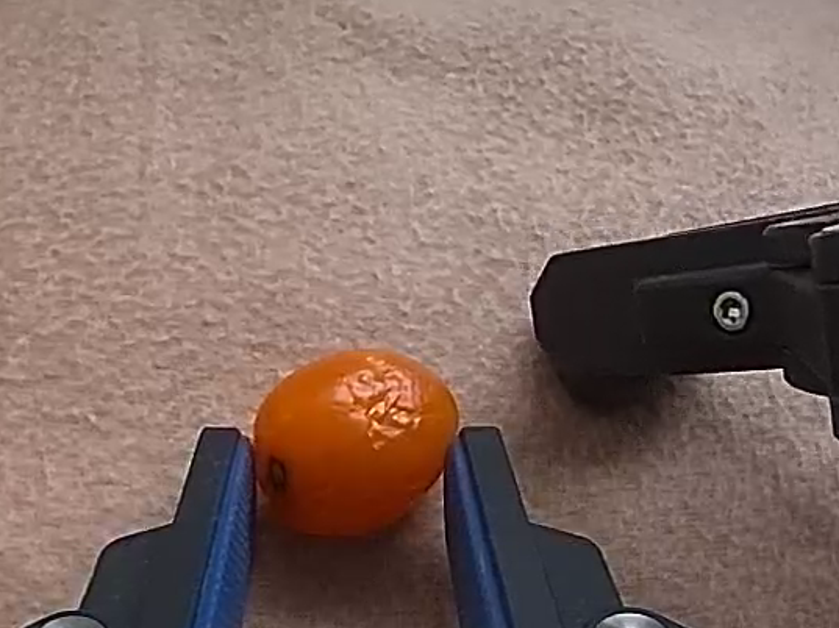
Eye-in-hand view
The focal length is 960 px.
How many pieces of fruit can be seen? One
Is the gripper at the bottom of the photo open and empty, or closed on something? Closed on an orange fruit
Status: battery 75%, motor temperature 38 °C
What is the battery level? 75%
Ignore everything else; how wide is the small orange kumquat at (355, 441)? approx. 0.026 m
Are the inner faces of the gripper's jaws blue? Yes
